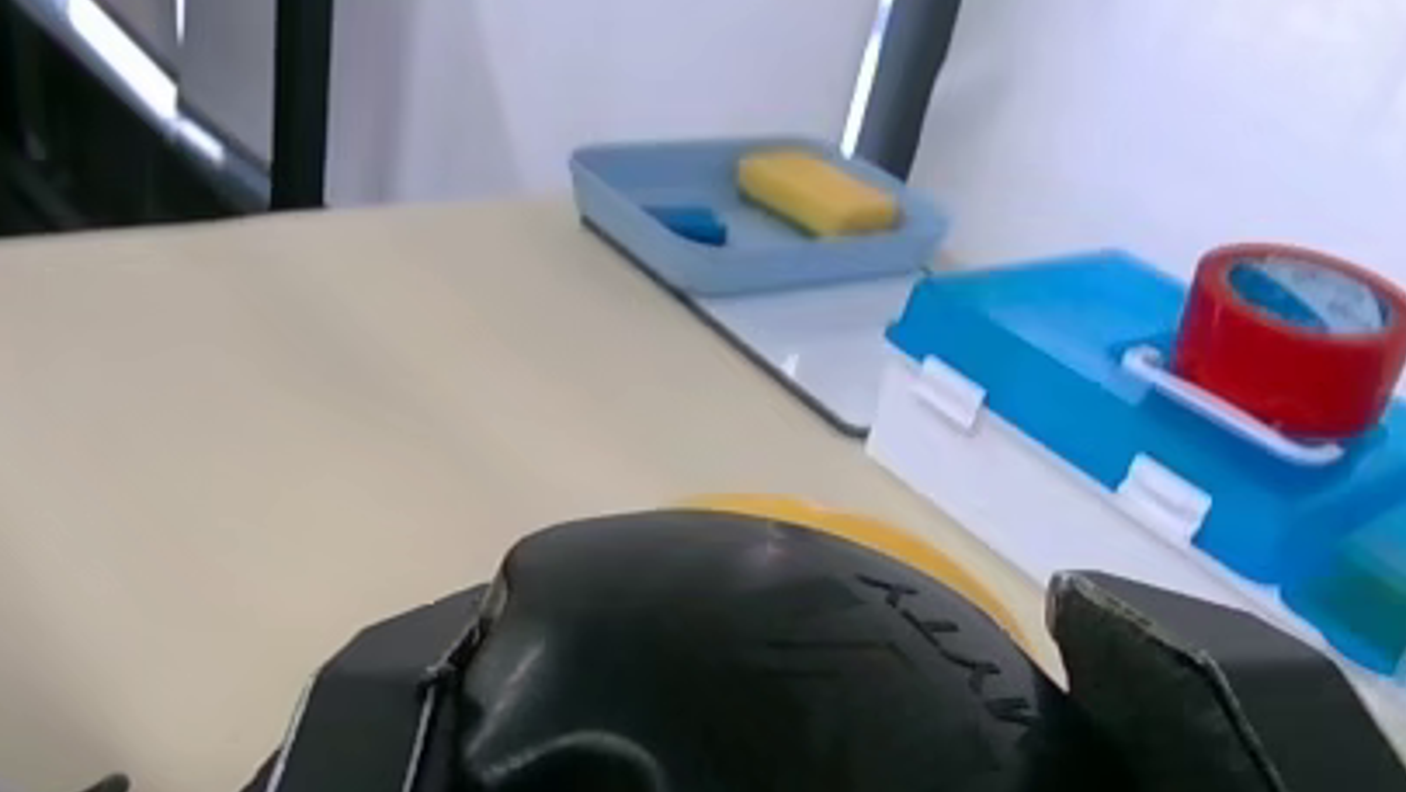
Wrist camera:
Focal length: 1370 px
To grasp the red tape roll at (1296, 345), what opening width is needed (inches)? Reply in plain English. 3.5 inches
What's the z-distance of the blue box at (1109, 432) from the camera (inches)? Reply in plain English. Depth: 22.3 inches.
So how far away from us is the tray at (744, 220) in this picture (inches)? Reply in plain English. 34.4 inches or so.
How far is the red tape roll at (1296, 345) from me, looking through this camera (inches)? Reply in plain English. Approximately 22.0 inches.
